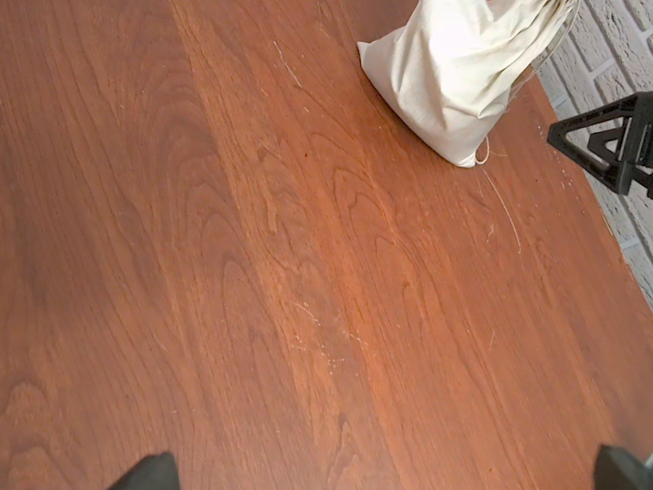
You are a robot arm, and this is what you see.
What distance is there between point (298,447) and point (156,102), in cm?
27.4 centimetres
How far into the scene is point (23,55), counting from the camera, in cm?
34.1 centimetres
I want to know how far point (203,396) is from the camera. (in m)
0.317 metres
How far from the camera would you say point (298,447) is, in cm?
33.3 centimetres
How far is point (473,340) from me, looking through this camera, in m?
0.441 metres
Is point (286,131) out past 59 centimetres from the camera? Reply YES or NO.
NO
